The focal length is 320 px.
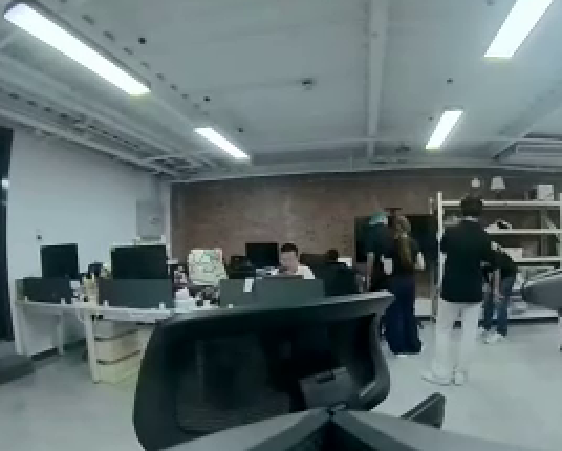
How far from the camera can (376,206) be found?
483.5 cm

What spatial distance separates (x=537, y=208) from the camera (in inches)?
159.60

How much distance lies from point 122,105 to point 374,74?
2731mm

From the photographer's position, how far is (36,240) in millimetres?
3546

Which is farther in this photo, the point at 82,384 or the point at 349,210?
the point at 349,210

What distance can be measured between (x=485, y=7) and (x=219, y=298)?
3.007 meters

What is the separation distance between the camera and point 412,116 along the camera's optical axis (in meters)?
3.809

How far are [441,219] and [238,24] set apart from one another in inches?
148.46

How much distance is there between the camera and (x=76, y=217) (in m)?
4.134

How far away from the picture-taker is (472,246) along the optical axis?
2355 millimetres

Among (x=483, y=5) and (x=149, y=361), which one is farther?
(x=483, y=5)

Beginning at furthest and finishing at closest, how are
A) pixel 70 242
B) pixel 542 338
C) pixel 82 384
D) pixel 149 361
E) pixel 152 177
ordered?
pixel 152 177
pixel 70 242
pixel 542 338
pixel 82 384
pixel 149 361

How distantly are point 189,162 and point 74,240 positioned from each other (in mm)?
2255

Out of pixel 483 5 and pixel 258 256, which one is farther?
pixel 258 256

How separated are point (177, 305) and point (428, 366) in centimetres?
248.1

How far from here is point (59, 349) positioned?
3.613 m

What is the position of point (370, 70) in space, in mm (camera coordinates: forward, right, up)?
(2599, 751, 1379)

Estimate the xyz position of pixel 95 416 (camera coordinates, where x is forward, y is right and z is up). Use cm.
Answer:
(210.7, -151.4, -146.3)

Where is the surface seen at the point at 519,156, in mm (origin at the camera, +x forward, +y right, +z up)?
(4135, 3663, 1171)

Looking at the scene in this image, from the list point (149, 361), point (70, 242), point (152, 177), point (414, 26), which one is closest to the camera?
point (149, 361)

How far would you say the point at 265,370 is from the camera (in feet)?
1.050

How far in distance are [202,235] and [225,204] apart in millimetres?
689

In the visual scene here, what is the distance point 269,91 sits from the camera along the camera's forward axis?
338.9 centimetres
